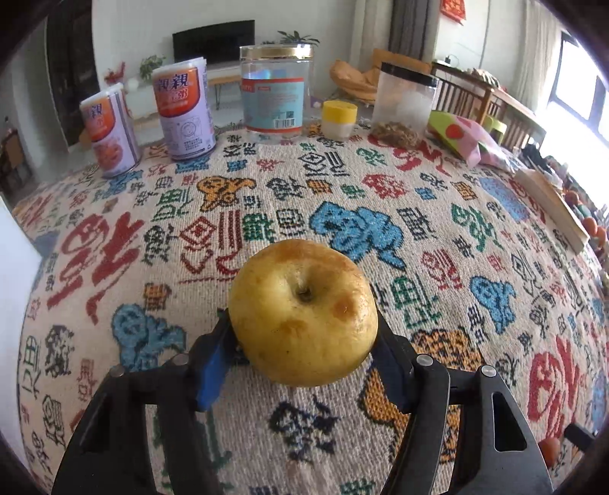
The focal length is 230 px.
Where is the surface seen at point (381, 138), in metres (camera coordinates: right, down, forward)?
(0.114, -0.162, 0.291)

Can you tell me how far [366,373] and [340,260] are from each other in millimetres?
67

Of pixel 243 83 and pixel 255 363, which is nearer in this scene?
pixel 255 363

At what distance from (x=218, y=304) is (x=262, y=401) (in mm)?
63

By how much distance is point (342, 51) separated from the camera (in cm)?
183.3

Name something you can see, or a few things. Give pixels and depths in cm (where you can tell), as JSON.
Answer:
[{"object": "patterned tablecloth", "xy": [419, 235], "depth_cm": 17.8}, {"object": "snack bag", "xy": [468, 138], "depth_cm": 25.2}, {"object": "yellow apple", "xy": [303, 316], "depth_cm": 7.9}, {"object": "clear jar", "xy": [276, 91]}, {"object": "black-lidded container", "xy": [405, 102], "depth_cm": 24.4}, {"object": "small yellow-lidded jar", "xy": [339, 119], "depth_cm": 25.9}]

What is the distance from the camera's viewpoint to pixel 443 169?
262 millimetres

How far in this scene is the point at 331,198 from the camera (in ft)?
0.66

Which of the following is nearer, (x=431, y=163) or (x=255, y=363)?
(x=255, y=363)

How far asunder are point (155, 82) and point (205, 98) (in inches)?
2.51

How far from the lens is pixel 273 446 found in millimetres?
85

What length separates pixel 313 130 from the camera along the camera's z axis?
29.9 centimetres

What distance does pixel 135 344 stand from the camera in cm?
11.0

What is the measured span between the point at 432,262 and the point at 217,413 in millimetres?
175

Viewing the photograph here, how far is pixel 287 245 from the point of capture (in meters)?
0.10

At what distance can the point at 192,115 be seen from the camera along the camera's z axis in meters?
0.20

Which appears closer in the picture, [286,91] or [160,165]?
[286,91]

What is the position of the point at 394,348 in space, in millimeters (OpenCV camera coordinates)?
(36, 37, 80)
